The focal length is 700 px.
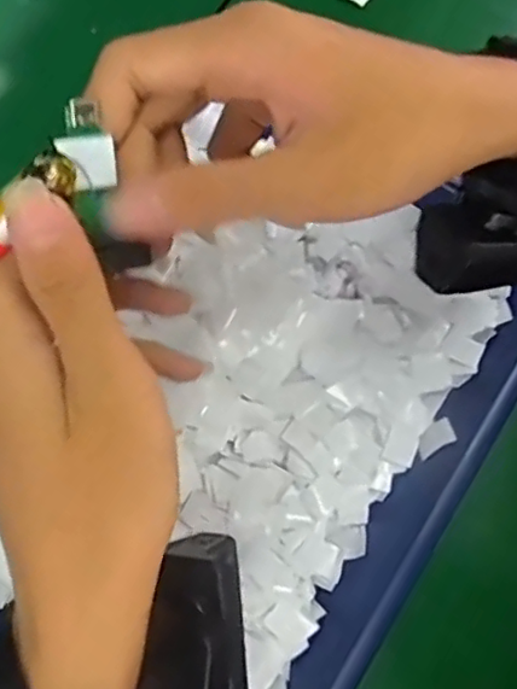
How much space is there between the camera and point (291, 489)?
0.354 meters

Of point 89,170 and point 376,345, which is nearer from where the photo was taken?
point 89,170

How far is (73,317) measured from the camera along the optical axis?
186mm

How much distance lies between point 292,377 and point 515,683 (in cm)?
17.2

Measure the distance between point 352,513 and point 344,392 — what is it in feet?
0.192

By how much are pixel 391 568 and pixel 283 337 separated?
0.122 meters

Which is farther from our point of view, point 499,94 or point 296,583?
point 296,583

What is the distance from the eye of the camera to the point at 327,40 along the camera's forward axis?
19.6 cm

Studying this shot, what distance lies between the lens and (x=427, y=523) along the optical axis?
14.12 inches

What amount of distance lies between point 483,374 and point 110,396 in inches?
9.30

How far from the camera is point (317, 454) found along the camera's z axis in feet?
1.182

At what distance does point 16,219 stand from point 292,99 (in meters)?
0.085

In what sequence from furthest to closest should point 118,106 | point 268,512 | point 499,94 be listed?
point 268,512
point 499,94
point 118,106

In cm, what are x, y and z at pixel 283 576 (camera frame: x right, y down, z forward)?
(1.0, 10.9, 35.0)

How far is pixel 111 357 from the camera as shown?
0.618ft

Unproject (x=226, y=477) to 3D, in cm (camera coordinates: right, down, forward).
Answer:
(-1.7, 6.3, 34.8)

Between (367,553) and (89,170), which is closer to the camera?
(89,170)

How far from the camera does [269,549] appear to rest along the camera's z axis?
1.125ft

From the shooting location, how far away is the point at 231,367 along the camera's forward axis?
0.368 meters

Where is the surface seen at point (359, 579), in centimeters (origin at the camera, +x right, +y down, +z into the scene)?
(4.6, 11.0, 35.3)

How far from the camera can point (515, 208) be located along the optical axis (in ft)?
0.817

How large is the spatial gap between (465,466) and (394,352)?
6.3 centimetres

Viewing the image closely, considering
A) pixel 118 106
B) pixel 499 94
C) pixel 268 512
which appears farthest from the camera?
pixel 268 512
